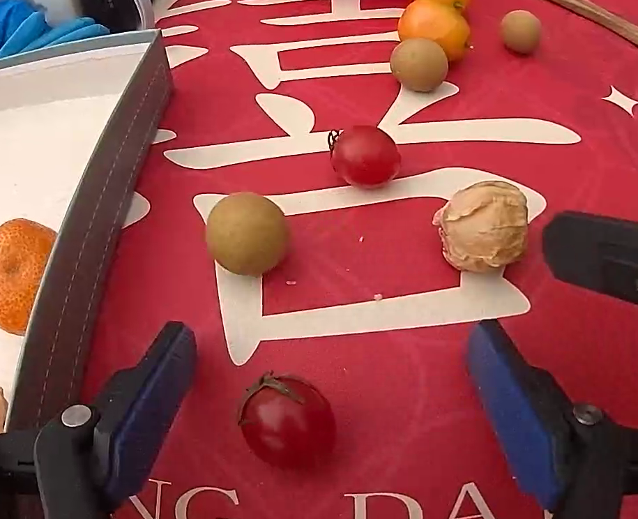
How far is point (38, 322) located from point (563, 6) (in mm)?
361

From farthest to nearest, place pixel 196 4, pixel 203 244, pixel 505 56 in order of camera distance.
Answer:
pixel 196 4
pixel 505 56
pixel 203 244

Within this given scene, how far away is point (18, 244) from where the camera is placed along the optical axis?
108 millimetres

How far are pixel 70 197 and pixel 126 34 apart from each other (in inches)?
3.14

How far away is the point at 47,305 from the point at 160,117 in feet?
0.372

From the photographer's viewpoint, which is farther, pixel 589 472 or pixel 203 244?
pixel 203 244

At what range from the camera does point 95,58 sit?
0.565 feet

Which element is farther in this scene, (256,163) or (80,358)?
(256,163)

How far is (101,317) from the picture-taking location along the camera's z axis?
0.434 feet

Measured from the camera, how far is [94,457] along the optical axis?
6.5 cm

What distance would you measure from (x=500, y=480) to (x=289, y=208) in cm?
11.3

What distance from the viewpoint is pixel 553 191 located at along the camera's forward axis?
0.490 ft

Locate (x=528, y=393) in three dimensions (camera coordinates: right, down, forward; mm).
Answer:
(43, 29, 78)

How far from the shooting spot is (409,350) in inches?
4.79

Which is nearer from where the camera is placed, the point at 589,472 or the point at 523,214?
the point at 589,472

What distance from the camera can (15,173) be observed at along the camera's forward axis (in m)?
0.168

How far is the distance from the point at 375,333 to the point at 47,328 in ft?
0.310

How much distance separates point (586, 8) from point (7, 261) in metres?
0.366

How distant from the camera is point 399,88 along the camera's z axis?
0.187 m

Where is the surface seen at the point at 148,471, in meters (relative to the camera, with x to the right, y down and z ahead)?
(-0.036, 0.046, 0.078)

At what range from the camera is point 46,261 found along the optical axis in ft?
0.360

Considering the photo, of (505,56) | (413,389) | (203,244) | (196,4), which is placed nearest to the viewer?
(413,389)

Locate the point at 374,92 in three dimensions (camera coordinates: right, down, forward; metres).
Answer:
(0.026, -0.077, 0.186)
